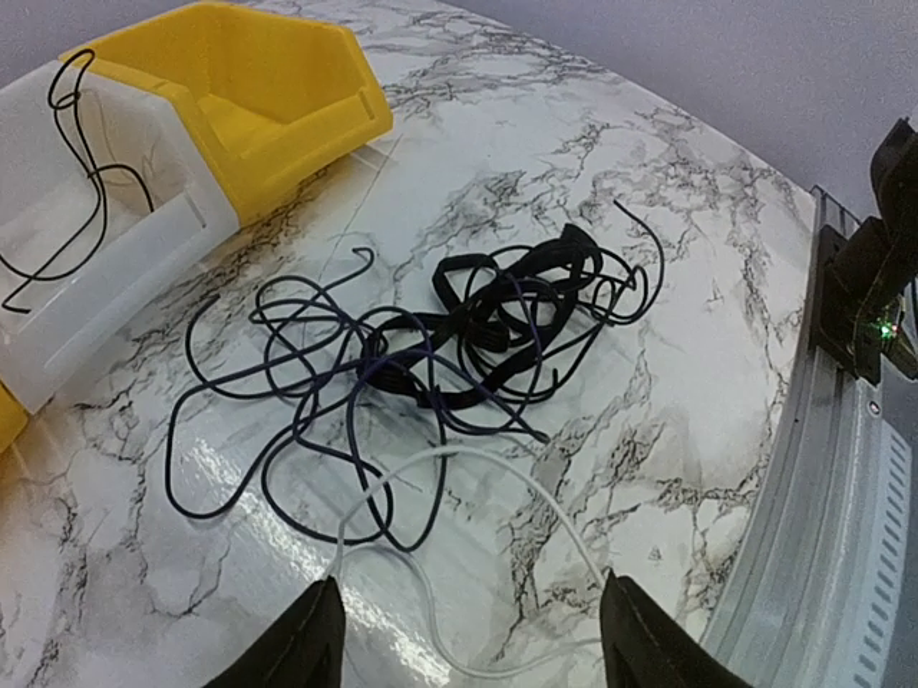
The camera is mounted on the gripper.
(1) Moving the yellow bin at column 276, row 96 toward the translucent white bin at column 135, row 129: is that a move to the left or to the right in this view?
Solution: left
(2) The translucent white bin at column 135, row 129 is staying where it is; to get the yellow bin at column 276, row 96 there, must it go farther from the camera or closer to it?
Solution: closer
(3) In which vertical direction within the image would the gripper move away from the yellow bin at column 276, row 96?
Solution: down
